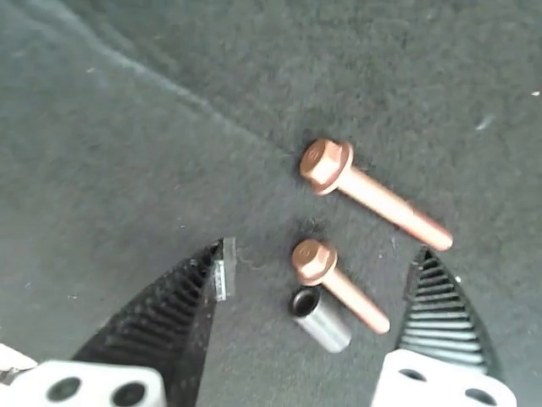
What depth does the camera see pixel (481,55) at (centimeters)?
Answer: About 10.5 cm.
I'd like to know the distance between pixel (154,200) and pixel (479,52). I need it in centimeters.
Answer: About 11.6 cm.
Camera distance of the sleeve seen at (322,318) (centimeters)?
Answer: About 16.4 cm.
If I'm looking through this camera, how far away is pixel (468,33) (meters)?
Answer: About 0.103 m.
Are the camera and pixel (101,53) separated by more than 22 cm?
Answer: No.
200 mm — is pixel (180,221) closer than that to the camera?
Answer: Yes.
